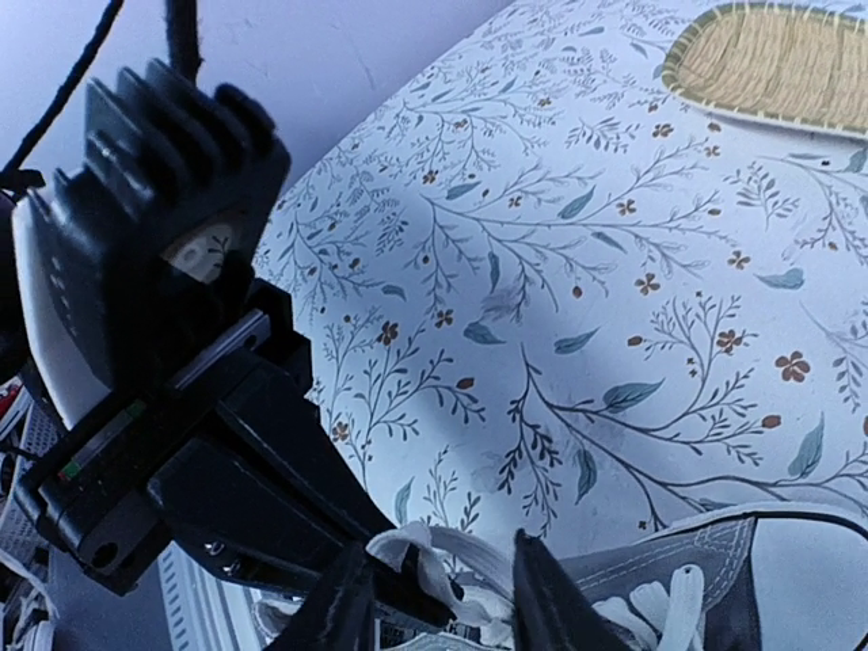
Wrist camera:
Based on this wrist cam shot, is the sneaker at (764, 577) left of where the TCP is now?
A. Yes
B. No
B. No
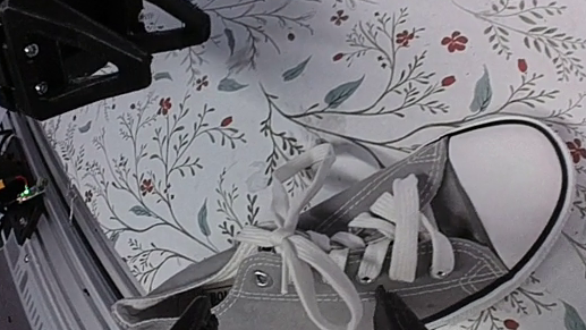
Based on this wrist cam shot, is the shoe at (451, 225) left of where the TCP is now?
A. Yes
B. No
B. No
